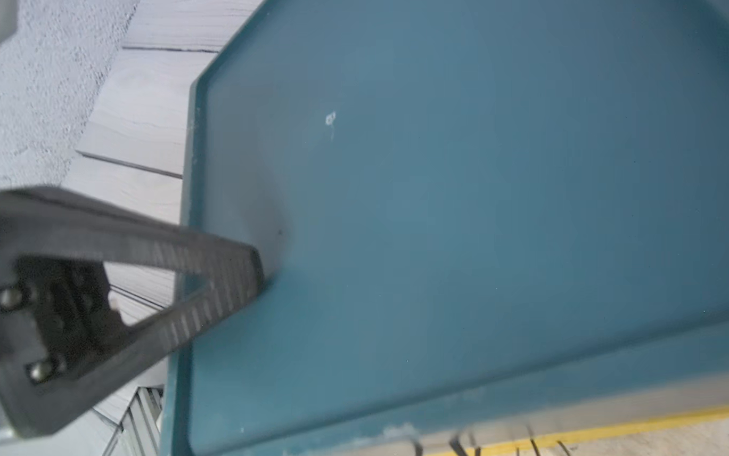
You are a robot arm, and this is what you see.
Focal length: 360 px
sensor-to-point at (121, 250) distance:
9.0 cm
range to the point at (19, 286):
8.0 cm
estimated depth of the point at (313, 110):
13.1 cm
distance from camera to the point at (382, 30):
12.3 cm
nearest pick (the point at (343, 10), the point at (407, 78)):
the point at (407, 78)
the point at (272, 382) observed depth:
9.7 cm
